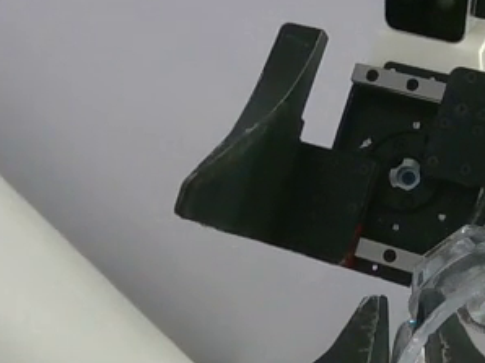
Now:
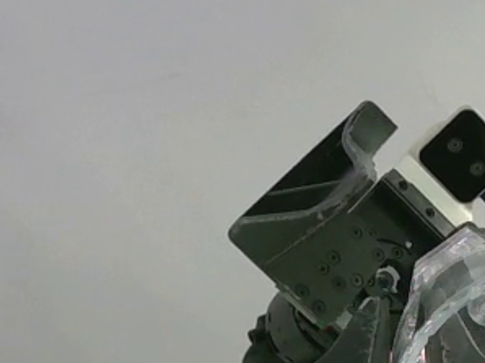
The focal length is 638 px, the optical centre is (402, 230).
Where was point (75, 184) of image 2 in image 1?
hidden
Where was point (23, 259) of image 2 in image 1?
hidden
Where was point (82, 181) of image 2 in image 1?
hidden
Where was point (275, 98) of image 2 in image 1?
out of view
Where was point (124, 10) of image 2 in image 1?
out of view
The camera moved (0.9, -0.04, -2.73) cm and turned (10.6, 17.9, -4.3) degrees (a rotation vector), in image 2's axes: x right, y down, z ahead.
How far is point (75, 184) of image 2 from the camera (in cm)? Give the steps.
In image 1: hidden, so can't triangulate
Depth ≈ 72.4 cm
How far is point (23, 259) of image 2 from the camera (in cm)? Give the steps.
In image 1: hidden, so can't triangulate
Depth ≈ 71.2 cm
